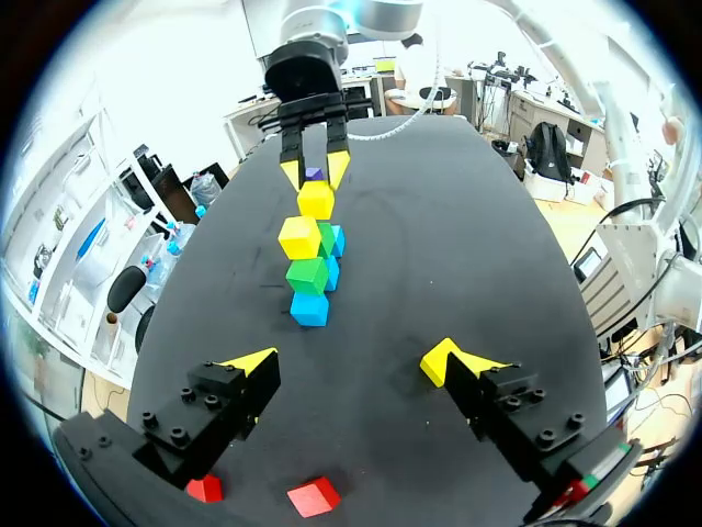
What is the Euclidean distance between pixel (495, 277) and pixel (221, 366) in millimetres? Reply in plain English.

The Euclidean distance from pixel (495, 277) to pixel (221, 366) measures 281 millimetres.

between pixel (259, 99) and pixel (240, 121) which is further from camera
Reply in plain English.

Out of pixel (259, 99) and pixel (240, 121), the one further from the camera is pixel (240, 121).

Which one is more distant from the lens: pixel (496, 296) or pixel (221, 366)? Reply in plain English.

In this photo, of pixel (496, 296) and pixel (221, 366), the more distant one is pixel (496, 296).

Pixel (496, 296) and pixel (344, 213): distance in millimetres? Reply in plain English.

The distance of pixel (496, 296) from pixel (344, 213) is about 247 millimetres.

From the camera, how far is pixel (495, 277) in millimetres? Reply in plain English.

The estimated depth of pixel (495, 277) from the camera is 248 millimetres.

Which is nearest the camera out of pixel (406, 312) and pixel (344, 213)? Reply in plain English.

Looking at pixel (406, 312) and pixel (344, 213), the camera sits closer to pixel (406, 312).

